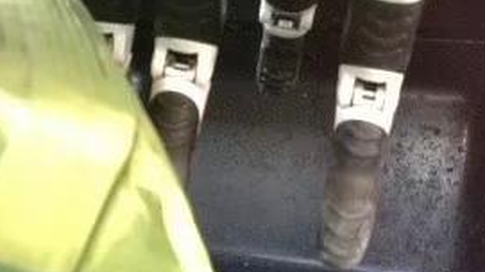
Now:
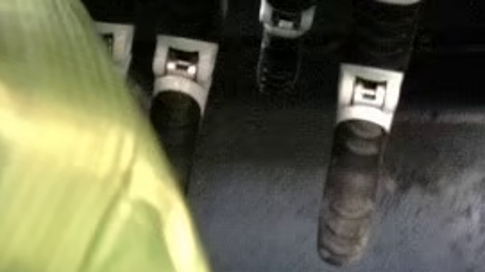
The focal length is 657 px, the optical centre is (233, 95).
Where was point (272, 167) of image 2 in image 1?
[230, 123]
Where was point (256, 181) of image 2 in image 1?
[217, 134]
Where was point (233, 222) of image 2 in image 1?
[197, 167]
